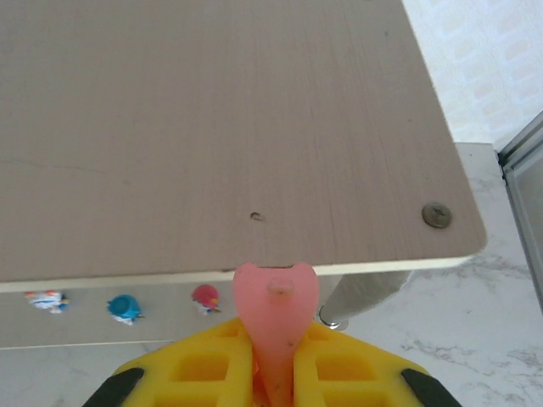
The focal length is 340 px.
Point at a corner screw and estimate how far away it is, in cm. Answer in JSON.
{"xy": [437, 214], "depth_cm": 14.3}
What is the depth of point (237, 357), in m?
0.07
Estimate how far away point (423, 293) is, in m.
0.47
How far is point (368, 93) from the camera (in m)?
0.17
